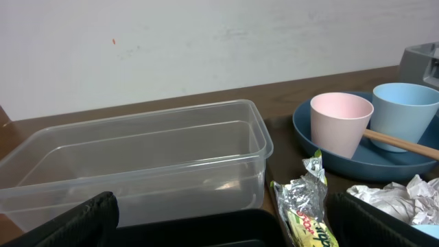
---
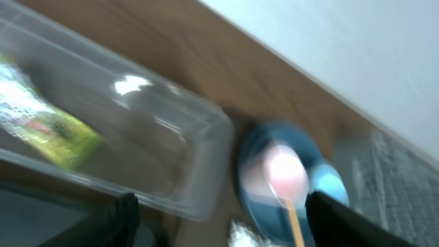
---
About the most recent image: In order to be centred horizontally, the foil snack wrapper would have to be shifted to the right.
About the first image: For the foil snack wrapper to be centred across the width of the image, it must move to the left.
